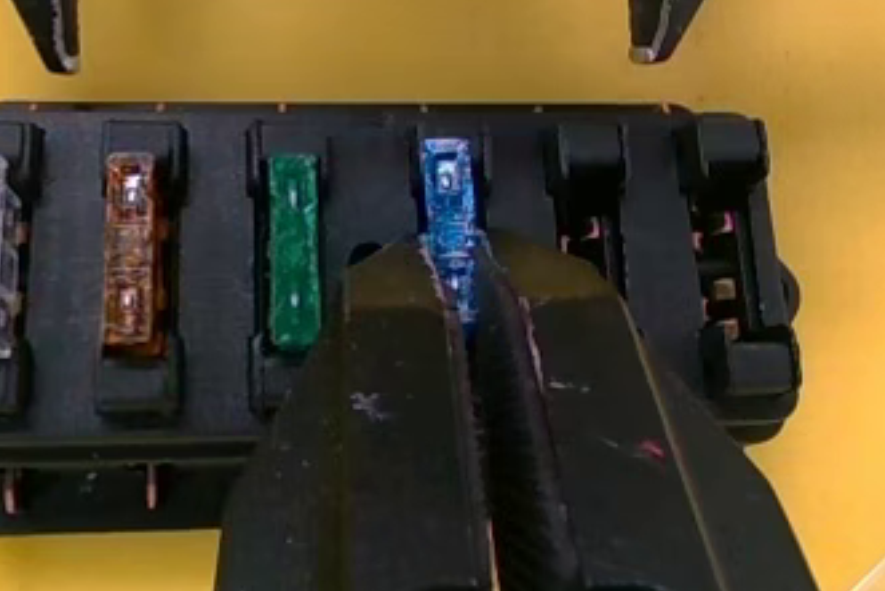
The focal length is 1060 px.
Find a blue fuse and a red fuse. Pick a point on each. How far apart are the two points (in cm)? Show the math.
Blue fuse: pixel (447, 164), depth ≈ 10.8 cm
Red fuse: pixel (132, 185), depth ≈ 11.6 cm
Gap in the image plane ≈ 3.4 cm
Depth gap = 11.6 − 10.8 = 0.8 cm
Straight-line distance = √(gap in the image plane² + depth gap²) = √(3.4² + 0.8²) = 3.5 cm
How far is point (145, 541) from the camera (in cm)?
12.9
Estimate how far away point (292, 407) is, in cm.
7.2
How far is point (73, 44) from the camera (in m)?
0.13
